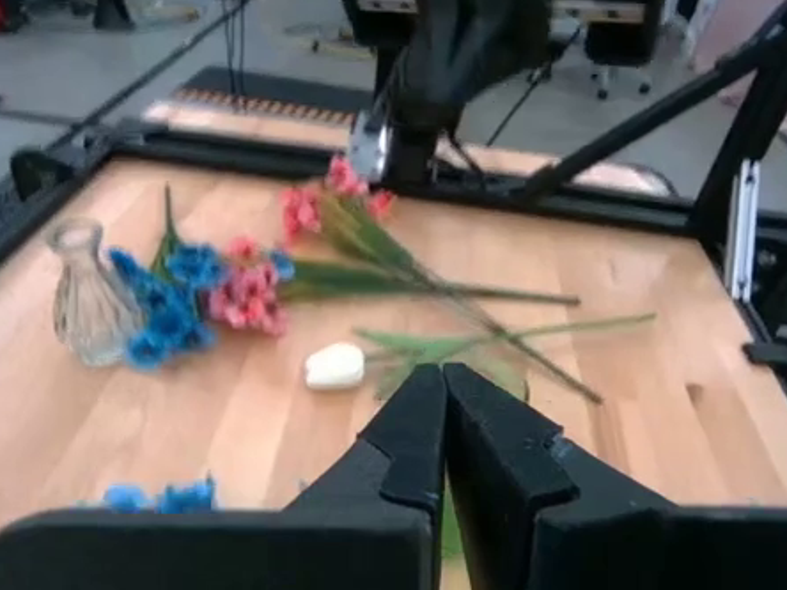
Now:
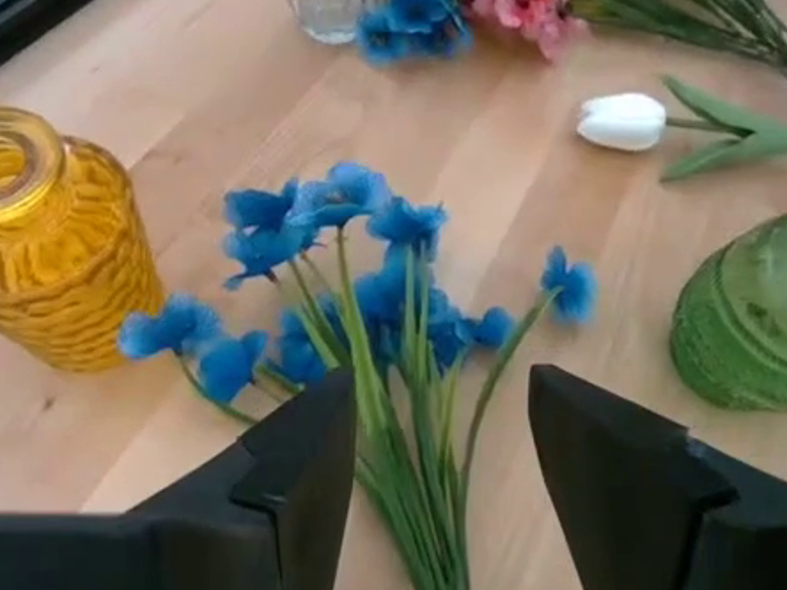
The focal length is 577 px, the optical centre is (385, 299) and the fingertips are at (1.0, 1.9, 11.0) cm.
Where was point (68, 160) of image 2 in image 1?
out of view
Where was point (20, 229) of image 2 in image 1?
out of view
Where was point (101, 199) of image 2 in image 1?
out of view
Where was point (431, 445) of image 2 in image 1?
out of view
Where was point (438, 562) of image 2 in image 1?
out of view
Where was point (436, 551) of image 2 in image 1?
out of view
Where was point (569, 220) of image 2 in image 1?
[313, 454]
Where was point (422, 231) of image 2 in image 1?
[194, 504]
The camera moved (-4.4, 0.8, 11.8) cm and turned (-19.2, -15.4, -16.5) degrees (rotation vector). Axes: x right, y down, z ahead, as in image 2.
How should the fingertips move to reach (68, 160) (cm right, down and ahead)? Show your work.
Match in image 1: out of view, so can't triangulate
Estimated depth ≈ 19.0 cm
Right of the camera ≈ -10.6 cm
Down from the camera ≈ -4.6 cm
From the fingertips = (right, down, depth) - fingertips = (-10.6, -4.6, 19.0) - (1.0, 1.9, 11.0) = (-11.6, -6.5, 8.0) cm
Between the fingers? no
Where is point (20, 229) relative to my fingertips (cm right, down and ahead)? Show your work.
Match in image 1: out of view, so can't triangulate
Estimated depth ≈ 17.5 cm
Right of the camera ≈ -11.2 cm
Down from the camera ≈ -2.2 cm
From the fingertips = (right, down, depth) - fingertips = (-11.2, -2.2, 17.5) - (1.0, 1.9, 11.0) = (-12.2, -4.1, 6.5) cm
Between the fingers? no
